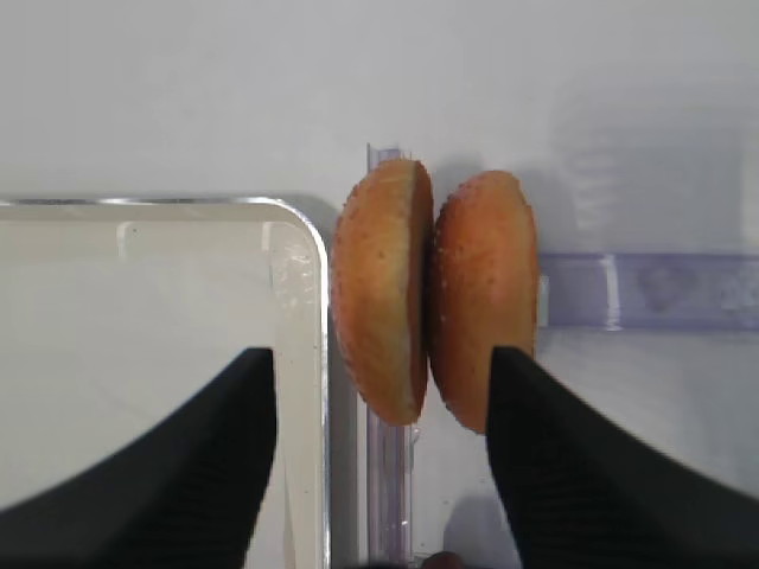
Judging by the image, how wide do you think the bun located at (381,245) is?
Answer: ~28 millimetres
Which is more close to camera, the white tray located at (131,299) or the bun located at (381,245)?
Answer: the bun
The bun located at (381,245) — real length?
Answer: ~83 millimetres
